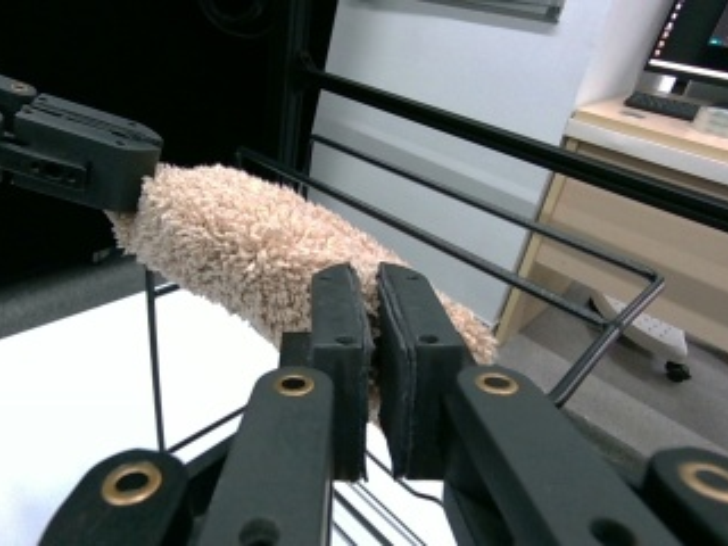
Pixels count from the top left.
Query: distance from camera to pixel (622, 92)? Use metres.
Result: 1.42
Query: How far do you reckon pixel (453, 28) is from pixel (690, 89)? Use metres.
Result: 0.72
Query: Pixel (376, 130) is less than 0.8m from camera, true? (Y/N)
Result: N.
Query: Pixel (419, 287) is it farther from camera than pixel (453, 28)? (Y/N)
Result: N.
